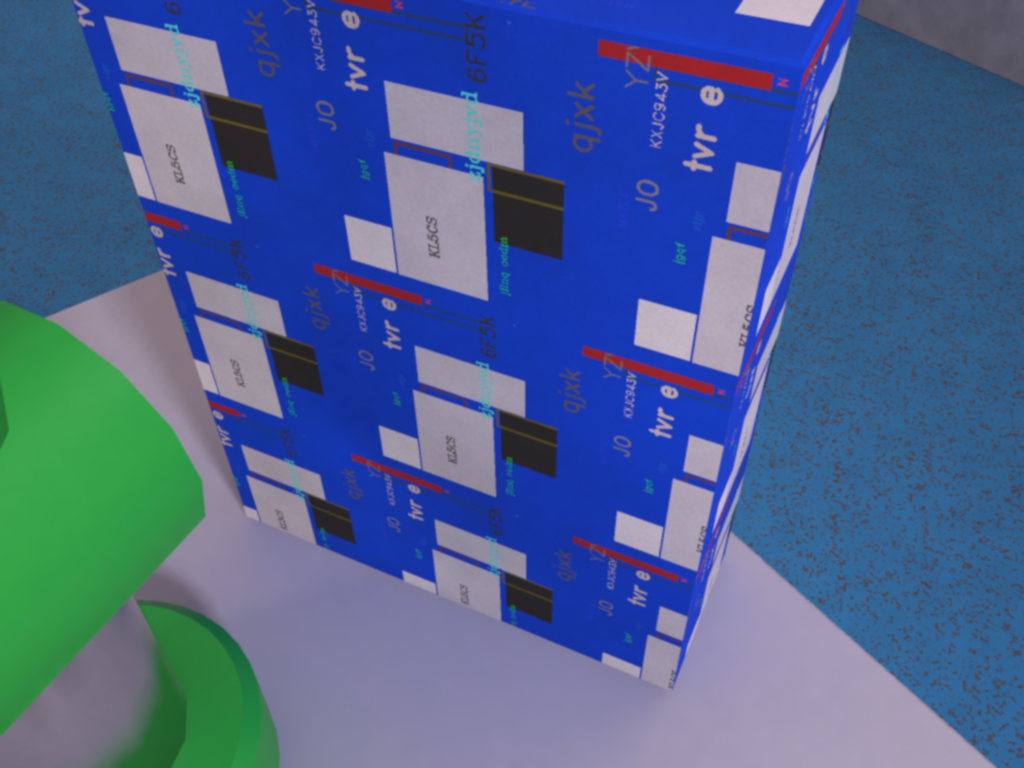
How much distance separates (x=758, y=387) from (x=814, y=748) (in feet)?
0.367

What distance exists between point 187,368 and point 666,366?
0.253 meters

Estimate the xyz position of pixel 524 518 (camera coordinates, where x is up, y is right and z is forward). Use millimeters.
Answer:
(-37, 3, 270)

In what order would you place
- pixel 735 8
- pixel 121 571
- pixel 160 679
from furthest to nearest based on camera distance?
pixel 160 679 > pixel 121 571 > pixel 735 8

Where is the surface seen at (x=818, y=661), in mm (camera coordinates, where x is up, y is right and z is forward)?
(-86, 95, 304)

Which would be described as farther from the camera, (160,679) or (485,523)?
(485,523)

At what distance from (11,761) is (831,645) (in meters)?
0.229

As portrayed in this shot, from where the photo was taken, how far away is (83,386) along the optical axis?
7.28 inches

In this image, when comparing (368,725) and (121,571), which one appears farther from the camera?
(368,725)

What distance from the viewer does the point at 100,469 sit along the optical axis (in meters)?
0.183

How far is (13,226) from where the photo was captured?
155.8cm

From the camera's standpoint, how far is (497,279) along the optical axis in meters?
0.213

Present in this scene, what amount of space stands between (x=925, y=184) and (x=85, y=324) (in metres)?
1.496

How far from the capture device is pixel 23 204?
160.0 centimetres

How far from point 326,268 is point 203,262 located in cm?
4.2

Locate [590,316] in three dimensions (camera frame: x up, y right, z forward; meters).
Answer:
(0.014, 0.017, 0.208)

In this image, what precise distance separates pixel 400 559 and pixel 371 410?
0.229ft

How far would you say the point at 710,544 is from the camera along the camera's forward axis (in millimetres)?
264

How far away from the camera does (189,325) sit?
0.918 feet

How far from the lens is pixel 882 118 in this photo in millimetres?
1752

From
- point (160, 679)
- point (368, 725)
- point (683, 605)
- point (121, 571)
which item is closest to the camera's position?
point (121, 571)

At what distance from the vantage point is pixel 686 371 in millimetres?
206
